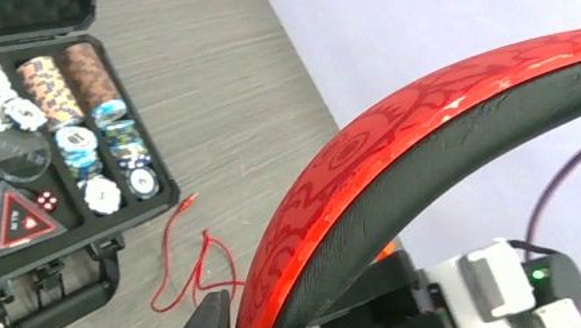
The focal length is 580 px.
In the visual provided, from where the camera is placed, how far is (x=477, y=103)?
0.10 meters

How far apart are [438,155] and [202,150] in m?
0.66

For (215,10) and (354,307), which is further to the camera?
(215,10)

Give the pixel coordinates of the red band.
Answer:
[437,120]

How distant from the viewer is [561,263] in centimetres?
39.8

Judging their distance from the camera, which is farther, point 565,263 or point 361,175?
point 565,263

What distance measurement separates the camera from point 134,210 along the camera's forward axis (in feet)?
1.90

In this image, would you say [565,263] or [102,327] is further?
[102,327]

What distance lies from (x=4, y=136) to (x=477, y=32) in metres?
0.62

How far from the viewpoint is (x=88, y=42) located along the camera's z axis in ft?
2.05

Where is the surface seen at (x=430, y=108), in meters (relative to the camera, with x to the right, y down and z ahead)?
(0.023, -0.009, 0.100)

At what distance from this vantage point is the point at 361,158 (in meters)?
0.10

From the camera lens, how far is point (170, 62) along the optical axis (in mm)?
770

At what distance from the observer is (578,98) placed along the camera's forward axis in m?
0.10

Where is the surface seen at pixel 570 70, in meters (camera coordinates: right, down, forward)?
(0.047, -0.016, 0.102)

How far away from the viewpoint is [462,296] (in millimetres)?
352

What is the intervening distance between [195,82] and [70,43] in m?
0.21

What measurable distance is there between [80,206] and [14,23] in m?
0.20
